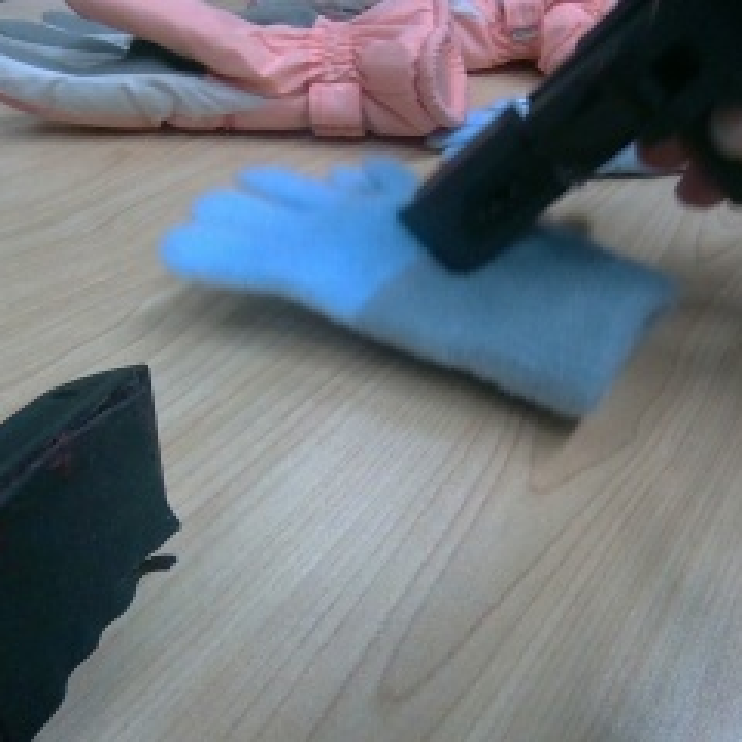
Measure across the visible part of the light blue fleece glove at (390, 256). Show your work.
Actual size ≈ 13.1 cm
Opposite edges: (214, 192), (635, 345)
Size in the image = √((635 - 214)² + (345 - 192)²) = 448 px
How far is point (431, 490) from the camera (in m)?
0.16
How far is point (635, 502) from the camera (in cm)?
15.9
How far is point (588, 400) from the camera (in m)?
0.17
